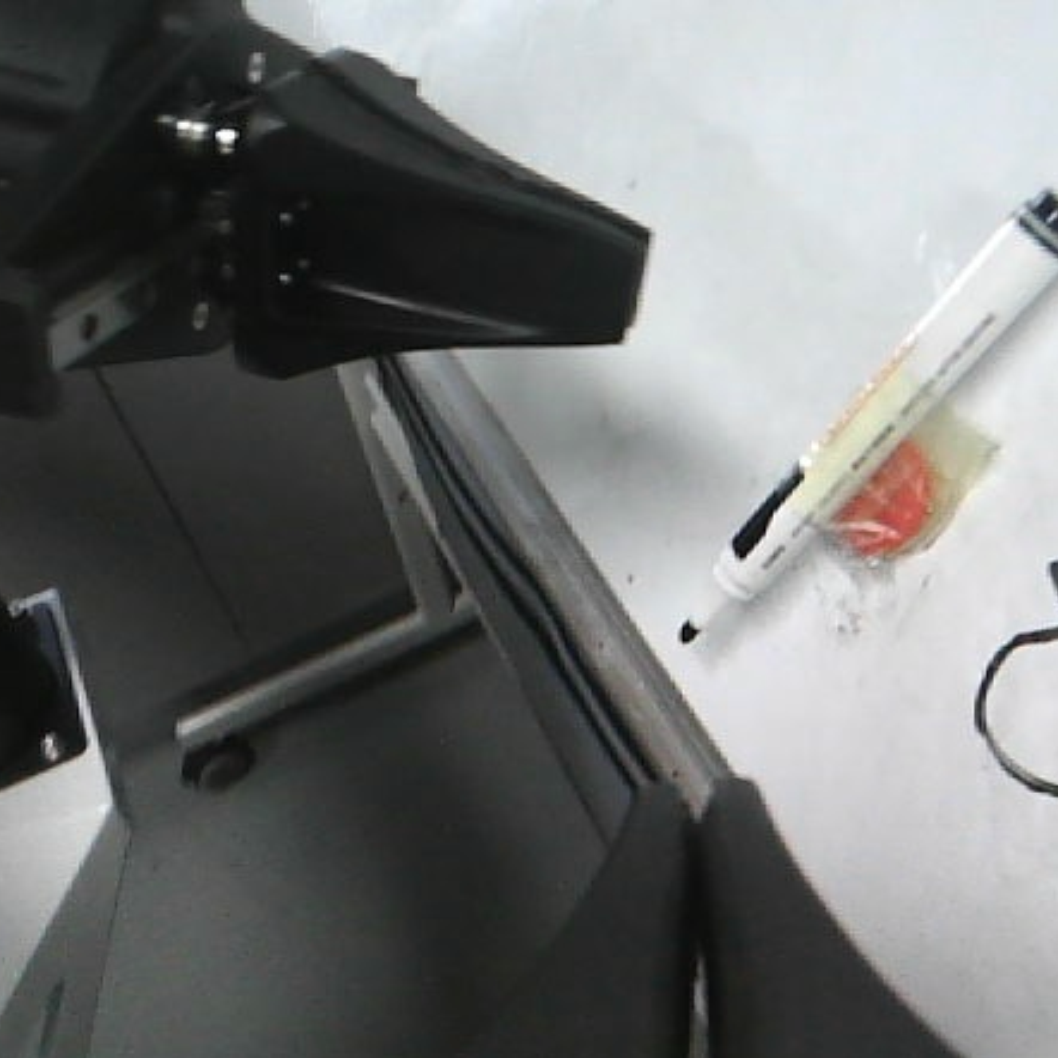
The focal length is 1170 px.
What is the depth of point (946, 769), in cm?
27.1
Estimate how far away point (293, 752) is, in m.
1.417
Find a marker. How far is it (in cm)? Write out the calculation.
Pixel: (1028, 252)
Edge pixels: (853, 402), (899, 445)
Size in pixels = √((899 − 853)² + (445 − 402)²) = 63 px
Actual size ≈ 1.4 cm
Distance = focal length × actual size ÷ size in pixels = 1170 × 1.4 ÷ 63 = 26.0 cm
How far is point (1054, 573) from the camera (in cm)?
25.7
